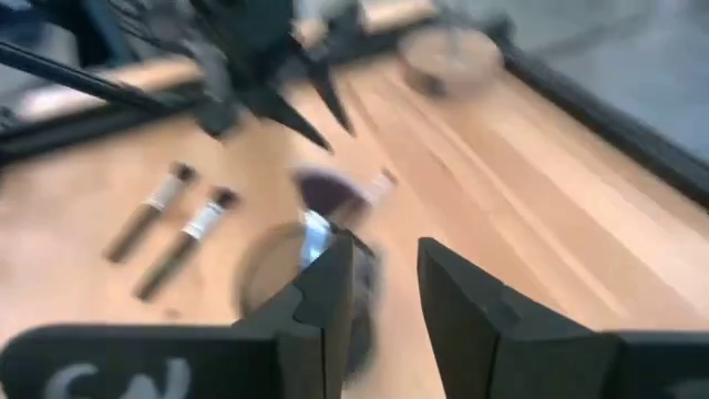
camera depth of the spot at pixel (201, 184): 45 cm.
measured depth of the spot at pixel (20, 246): 40 cm.
Euclidean distance the spot at pixel (133, 299) to the spot at pixel (130, 112): 33 cm.
